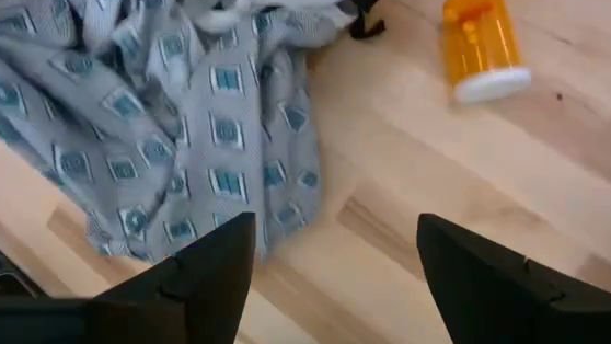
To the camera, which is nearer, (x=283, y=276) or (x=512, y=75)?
(x=512, y=75)

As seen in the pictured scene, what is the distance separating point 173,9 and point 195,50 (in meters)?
0.023

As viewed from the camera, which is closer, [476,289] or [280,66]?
[476,289]

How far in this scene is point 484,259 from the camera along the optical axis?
0.243 feet

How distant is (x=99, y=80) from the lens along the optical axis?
0.181m

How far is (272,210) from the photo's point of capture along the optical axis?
0.205 m

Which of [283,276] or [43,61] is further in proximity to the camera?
[283,276]

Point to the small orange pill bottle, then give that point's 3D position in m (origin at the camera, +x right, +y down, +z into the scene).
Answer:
(482,43), at (0.116, -0.084, 0.230)

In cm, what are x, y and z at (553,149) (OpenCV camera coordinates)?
(17.3, -1.6, 24.6)

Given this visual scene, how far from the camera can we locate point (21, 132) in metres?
0.163

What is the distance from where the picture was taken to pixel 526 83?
22.0 centimetres

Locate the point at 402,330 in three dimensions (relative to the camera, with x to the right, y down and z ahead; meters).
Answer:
(0.073, 0.120, 0.270)

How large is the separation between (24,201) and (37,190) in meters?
0.020

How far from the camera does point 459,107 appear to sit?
10.25 inches

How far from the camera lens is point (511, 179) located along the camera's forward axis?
0.829 ft

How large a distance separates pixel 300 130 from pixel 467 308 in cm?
15.9

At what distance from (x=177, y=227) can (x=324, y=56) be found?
173 millimetres

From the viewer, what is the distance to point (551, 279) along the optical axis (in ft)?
0.214
